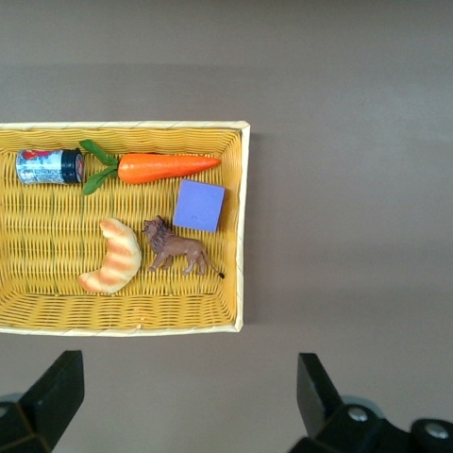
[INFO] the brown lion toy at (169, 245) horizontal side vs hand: left
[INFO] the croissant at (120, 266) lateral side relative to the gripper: left
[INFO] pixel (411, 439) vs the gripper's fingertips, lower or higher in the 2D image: lower
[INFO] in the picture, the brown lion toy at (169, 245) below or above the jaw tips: above
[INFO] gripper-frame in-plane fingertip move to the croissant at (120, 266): left 126 mm; down 37 mm
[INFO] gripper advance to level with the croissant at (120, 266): 358 mm
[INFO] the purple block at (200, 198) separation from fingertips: 341 mm
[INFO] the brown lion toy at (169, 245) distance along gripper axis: 366 mm
